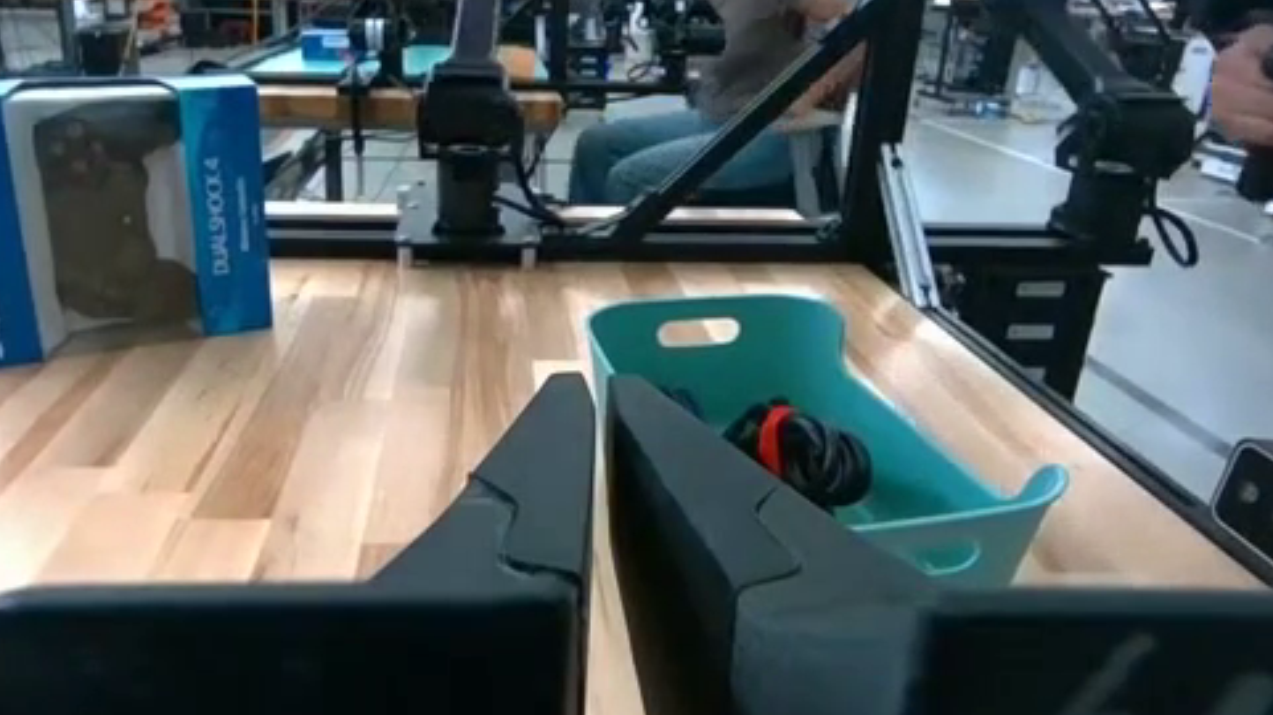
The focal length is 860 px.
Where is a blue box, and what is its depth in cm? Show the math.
Location: (101, 170)
Edge pixels: (87, 80), (126, 345)
Size in pixels = sqrt((126 - 87)**2 + (345 - 80)**2) = 268 px
True size ~ 17.0 cm
Depth = focal length * true size / size in pixels = 860 * 17.0 / 268 = 54.6 cm
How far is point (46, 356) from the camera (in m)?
0.535
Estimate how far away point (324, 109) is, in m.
1.613
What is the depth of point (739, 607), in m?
0.058
